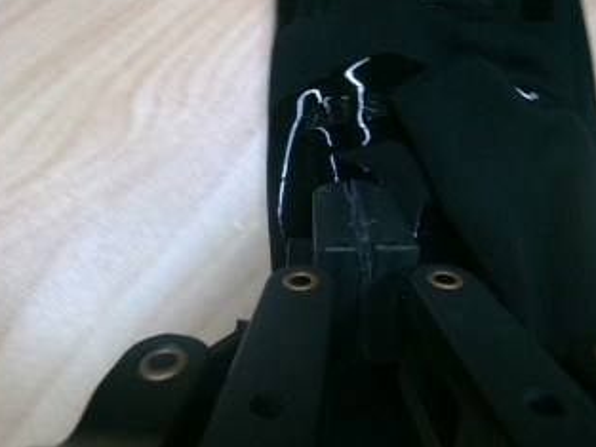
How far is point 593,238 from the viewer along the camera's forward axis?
0.330 ft

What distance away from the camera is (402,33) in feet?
0.408

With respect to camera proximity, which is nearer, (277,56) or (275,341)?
(275,341)

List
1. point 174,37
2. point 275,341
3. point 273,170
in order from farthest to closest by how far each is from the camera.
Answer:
point 174,37, point 273,170, point 275,341

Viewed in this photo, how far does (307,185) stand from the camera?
0.356 feet

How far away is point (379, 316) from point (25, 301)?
0.315 feet

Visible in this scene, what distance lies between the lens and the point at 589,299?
0.322 ft

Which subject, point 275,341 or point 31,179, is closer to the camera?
point 275,341

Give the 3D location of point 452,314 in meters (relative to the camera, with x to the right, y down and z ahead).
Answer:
(0.025, 0.015, 0.065)

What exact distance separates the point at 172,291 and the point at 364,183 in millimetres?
60

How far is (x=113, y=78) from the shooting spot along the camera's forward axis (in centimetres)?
13.2

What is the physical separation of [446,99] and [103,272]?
109 mm

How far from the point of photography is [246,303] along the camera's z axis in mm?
114

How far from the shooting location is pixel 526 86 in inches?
4.75

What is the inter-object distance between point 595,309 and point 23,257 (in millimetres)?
152

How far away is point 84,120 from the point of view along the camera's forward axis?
12.9cm

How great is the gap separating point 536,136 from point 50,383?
14.8 cm

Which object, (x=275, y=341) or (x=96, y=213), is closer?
(x=275, y=341)

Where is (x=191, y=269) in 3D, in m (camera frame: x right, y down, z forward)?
(-0.030, 0.013, 0.117)

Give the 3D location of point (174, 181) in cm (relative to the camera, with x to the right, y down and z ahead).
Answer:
(-3.6, -1.2, 12.3)

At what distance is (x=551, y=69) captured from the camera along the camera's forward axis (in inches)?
4.77

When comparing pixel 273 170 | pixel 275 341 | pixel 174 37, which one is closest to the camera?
pixel 275 341

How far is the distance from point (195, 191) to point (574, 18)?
0.131m
